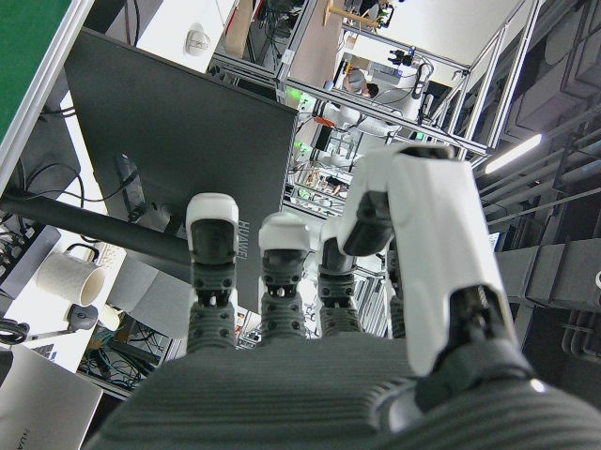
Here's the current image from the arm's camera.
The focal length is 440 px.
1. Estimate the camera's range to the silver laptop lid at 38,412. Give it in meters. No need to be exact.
0.76 m
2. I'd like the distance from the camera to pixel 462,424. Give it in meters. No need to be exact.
0.08 m
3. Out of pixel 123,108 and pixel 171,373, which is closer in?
pixel 171,373
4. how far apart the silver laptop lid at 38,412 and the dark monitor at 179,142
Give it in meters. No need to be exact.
0.57 m
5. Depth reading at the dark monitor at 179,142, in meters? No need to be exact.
0.58 m
